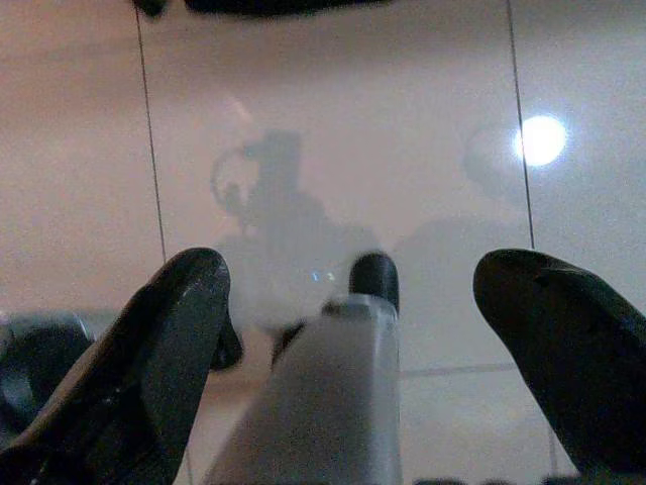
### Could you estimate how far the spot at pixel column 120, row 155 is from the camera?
65 cm.

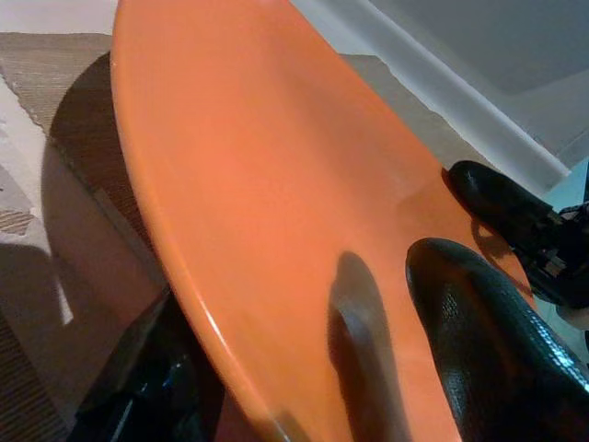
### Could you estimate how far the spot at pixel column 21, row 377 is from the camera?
8 cm.

